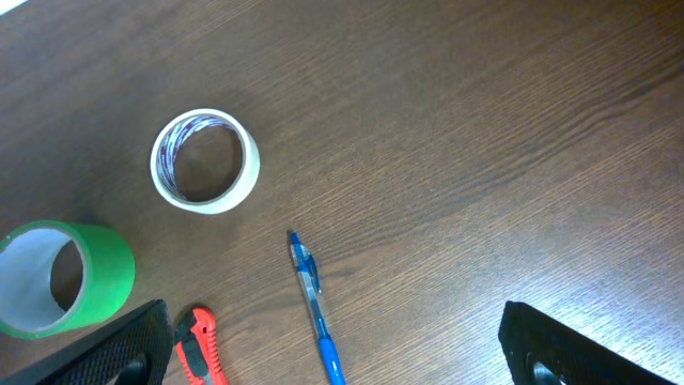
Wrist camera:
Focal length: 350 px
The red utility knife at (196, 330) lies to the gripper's left.
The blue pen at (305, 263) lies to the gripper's left.
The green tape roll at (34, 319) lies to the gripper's left.
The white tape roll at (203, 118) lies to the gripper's left.
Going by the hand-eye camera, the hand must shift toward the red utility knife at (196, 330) down.
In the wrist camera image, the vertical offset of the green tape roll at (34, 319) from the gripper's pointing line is 5.4 inches down.
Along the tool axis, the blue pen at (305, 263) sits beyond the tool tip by 6.6 inches.
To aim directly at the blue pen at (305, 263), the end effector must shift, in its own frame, down.
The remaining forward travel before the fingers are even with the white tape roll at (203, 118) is 9.4 inches.
